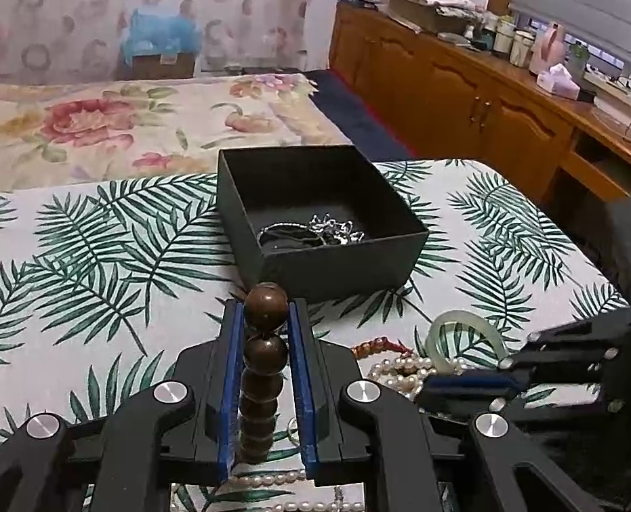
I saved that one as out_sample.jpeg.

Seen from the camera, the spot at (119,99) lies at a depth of 110cm.
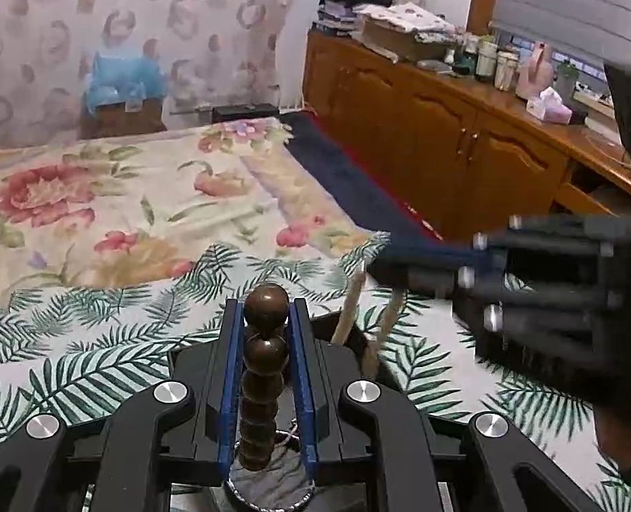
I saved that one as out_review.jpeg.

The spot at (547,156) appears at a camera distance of 115cm.
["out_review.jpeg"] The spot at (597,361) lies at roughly 10cm from the camera.
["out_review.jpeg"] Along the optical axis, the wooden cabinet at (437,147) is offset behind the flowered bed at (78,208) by 66cm.
